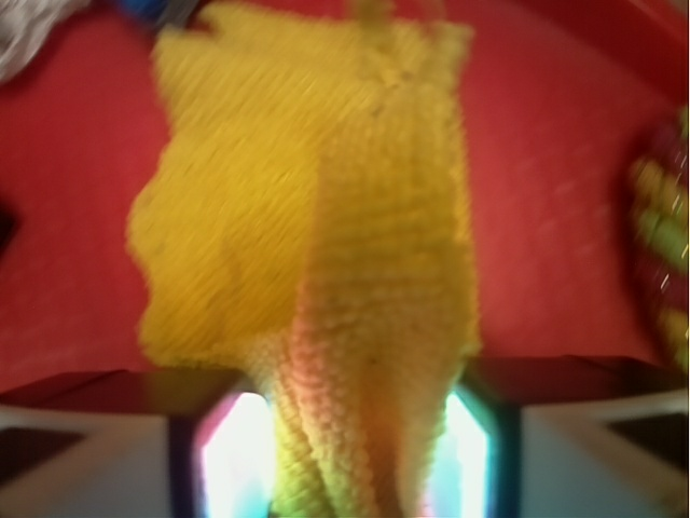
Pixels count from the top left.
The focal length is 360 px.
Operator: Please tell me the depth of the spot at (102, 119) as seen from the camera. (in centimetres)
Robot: About 8.7 centimetres from the camera.
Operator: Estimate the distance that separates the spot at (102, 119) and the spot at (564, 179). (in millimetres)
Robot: My estimate is 119 millimetres.
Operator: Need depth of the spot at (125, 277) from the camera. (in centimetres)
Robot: 8.6 centimetres or so.
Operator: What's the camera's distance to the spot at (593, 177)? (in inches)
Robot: Close to 3.5 inches.
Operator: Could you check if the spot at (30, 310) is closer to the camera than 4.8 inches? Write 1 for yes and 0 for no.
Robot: 1
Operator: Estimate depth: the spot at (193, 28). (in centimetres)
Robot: Close to 8.5 centimetres.
